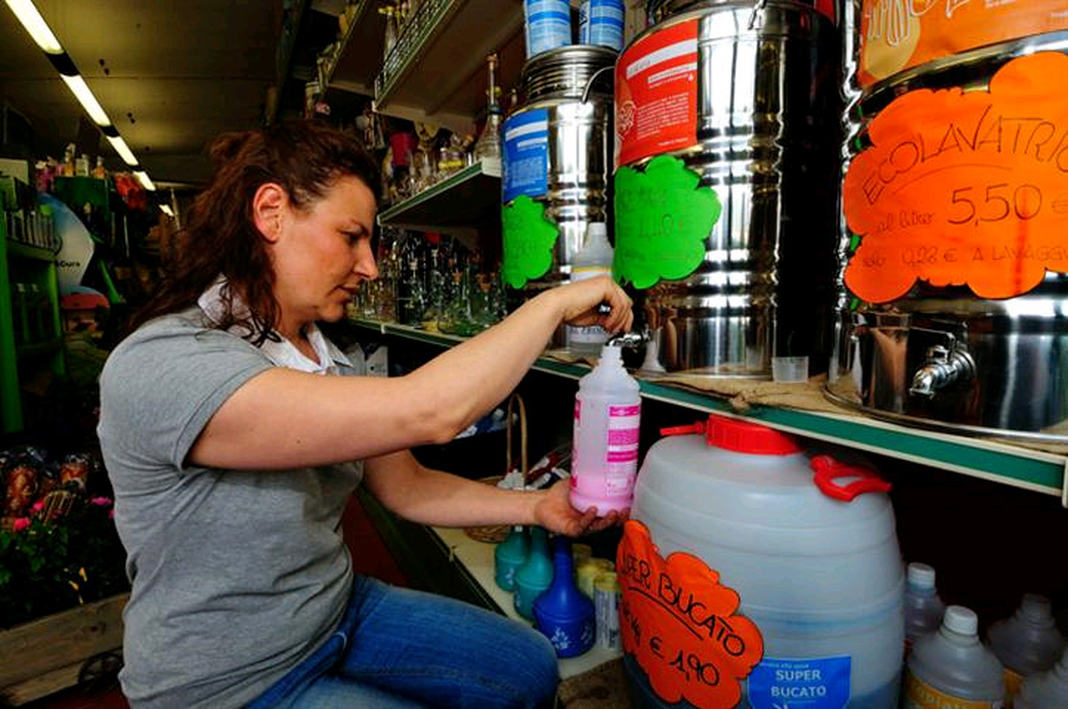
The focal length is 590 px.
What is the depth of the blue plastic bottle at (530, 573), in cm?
130.4
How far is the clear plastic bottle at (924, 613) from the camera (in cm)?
80.1
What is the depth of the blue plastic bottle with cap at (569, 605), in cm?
117.6
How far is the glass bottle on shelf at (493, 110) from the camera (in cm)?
178.0
